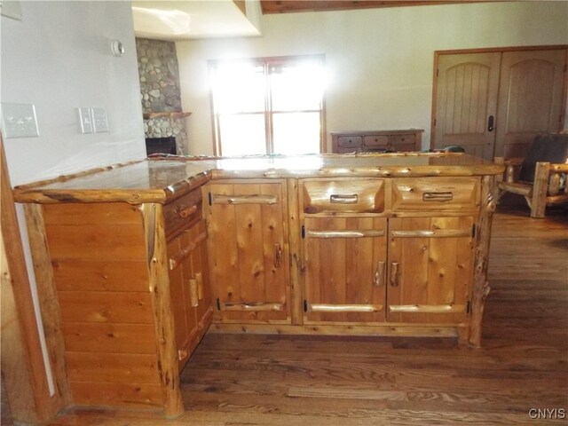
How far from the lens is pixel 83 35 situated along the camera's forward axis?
1.90 m

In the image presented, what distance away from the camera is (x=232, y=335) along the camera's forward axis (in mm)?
2250

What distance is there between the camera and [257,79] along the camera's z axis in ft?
20.7

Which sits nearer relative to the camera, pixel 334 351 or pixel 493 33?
pixel 334 351

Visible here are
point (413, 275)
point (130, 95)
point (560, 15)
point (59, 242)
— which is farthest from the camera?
point (560, 15)

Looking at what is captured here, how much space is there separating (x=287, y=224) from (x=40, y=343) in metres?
1.10

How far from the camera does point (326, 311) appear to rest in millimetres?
2100

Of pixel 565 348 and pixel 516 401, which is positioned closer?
pixel 516 401

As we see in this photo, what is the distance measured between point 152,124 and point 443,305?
507cm

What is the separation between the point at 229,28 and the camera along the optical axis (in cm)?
554

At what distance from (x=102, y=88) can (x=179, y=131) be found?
14.4 feet

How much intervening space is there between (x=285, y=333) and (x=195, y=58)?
515 cm

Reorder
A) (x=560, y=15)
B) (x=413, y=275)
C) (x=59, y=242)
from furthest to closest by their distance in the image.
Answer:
(x=560, y=15) → (x=413, y=275) → (x=59, y=242)

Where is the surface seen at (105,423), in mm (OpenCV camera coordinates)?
(-666, 785, 1592)

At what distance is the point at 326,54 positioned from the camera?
6082 millimetres

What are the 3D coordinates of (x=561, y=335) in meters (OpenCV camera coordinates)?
(1.39, 0.61, 2.13)

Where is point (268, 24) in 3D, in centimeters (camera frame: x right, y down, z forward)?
(-22, -267, 606)

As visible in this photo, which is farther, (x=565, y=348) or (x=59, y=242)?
(x=565, y=348)

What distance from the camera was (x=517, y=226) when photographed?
13.8ft

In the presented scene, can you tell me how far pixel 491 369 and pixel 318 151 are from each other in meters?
4.96

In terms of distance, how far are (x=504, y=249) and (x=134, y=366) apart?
3.04 meters

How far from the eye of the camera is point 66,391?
164cm

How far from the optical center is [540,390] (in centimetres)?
171
